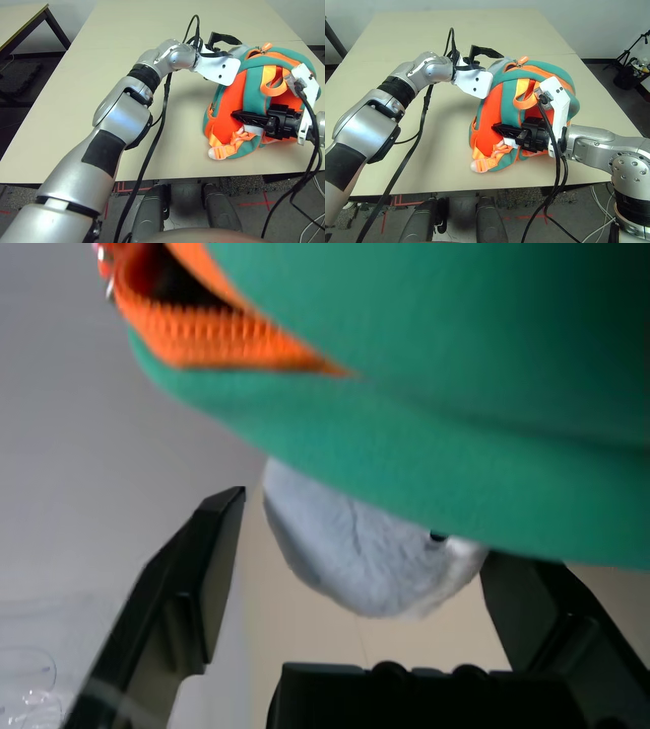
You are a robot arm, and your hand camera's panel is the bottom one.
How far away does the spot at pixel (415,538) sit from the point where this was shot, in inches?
about 3.9in
